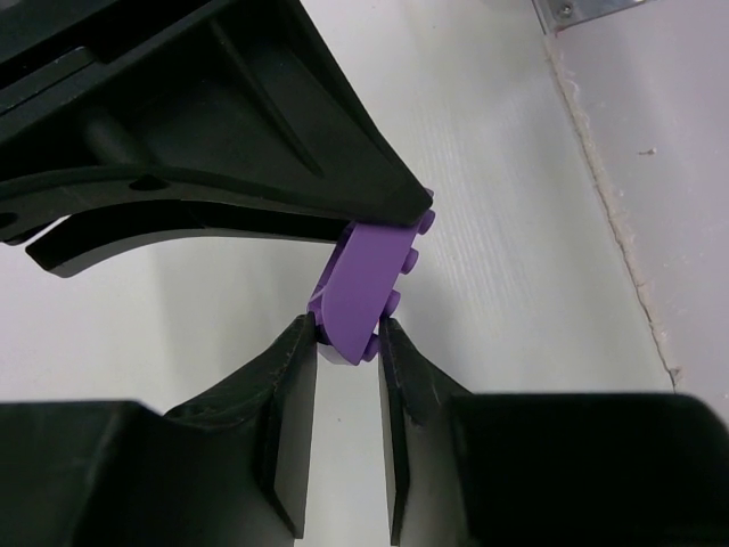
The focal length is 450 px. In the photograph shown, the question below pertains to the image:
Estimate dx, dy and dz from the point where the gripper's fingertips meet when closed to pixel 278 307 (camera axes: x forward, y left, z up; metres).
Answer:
(0.216, 0.067, -0.009)

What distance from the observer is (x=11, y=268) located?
1.332 ft

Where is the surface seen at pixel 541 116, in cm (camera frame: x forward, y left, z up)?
(36.0, -14.0, 12.7)

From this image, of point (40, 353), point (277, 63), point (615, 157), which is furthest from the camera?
point (40, 353)

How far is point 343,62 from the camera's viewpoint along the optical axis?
1.285ft

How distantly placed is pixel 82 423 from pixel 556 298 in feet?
1.13

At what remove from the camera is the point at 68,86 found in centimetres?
9.9

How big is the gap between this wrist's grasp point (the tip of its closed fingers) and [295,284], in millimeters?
224

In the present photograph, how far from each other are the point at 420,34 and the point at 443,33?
2.0 centimetres

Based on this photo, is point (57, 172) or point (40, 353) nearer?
point (57, 172)

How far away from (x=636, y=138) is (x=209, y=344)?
1.240 ft

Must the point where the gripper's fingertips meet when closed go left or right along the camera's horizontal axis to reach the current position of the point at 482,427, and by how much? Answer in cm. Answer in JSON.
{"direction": "right", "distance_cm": 1.6}

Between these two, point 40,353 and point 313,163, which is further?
point 40,353

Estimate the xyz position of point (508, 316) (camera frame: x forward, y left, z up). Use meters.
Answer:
(0.339, -0.106, -0.032)

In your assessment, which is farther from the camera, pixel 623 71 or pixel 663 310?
pixel 623 71

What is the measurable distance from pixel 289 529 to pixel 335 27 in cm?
41.1

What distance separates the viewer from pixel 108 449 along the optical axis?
0.04m

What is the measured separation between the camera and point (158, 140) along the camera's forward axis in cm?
11.6

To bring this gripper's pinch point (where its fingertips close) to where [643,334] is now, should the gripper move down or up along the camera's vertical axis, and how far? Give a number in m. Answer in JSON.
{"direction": "down", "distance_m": 0.026}

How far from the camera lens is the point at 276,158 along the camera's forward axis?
12.7 cm

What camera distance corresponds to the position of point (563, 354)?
0.33 metres

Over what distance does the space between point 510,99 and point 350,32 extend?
0.507 feet

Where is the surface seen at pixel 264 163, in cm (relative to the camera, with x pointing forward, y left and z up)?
(12.6, 2.9, 3.1)

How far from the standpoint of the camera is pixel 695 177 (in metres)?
0.33

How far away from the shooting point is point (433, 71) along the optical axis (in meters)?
0.38

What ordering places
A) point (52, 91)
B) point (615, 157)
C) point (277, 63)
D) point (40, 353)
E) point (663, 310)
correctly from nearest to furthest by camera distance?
1. point (52, 91)
2. point (277, 63)
3. point (663, 310)
4. point (615, 157)
5. point (40, 353)

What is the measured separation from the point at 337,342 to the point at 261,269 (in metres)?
0.25
